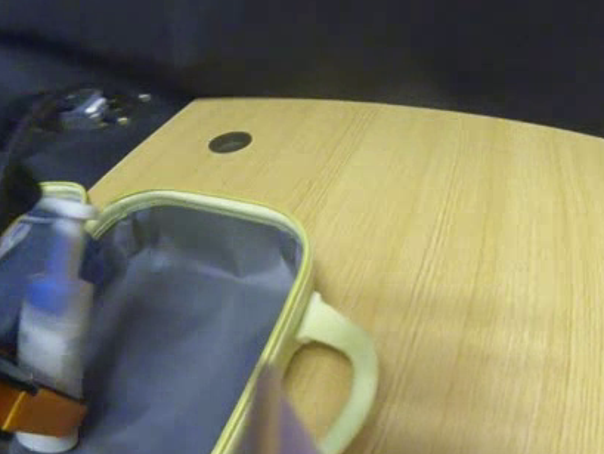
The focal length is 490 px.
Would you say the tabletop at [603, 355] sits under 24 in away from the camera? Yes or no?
yes
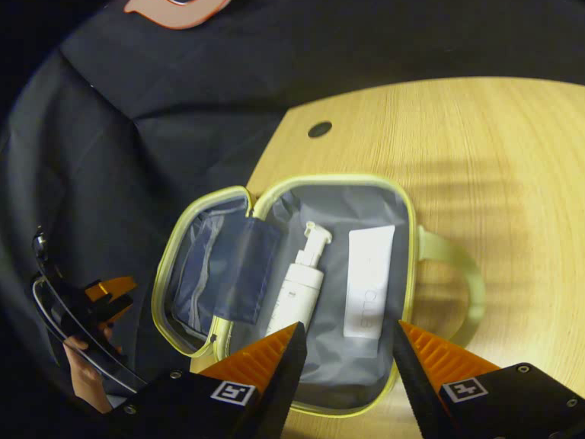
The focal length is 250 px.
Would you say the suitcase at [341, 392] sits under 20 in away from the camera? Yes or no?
yes
